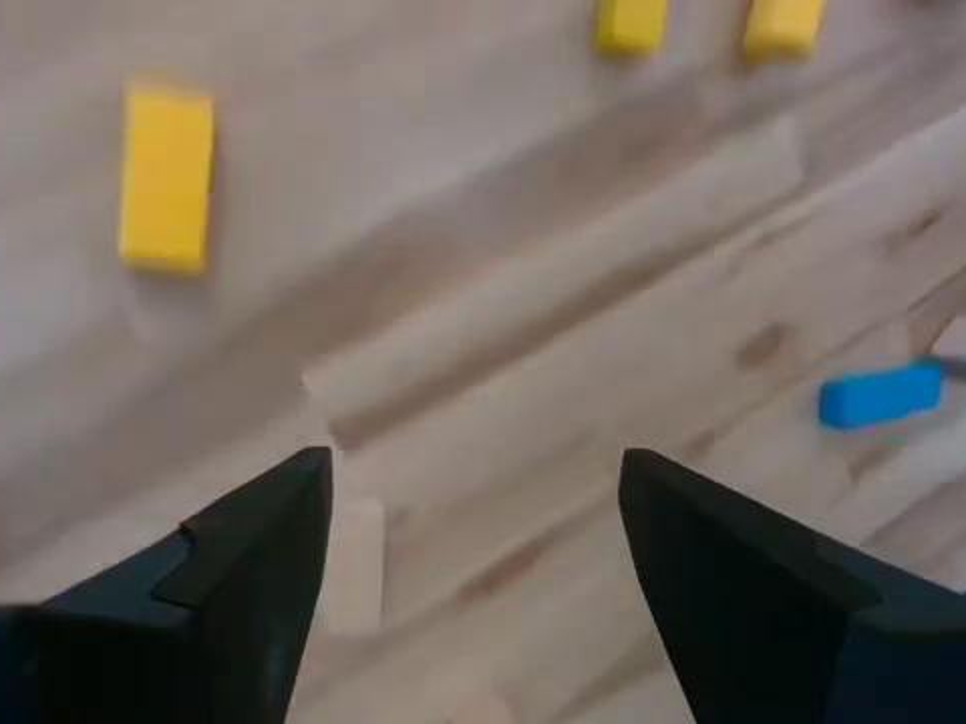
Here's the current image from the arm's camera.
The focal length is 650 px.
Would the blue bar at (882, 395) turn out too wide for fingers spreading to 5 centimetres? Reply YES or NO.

NO

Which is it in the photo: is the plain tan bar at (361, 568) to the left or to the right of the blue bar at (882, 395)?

left

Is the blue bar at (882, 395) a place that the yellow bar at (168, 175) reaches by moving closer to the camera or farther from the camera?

farther

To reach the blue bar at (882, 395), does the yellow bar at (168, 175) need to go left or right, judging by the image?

right

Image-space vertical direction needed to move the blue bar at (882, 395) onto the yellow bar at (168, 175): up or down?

up

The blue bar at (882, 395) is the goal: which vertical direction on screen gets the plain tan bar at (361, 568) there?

up

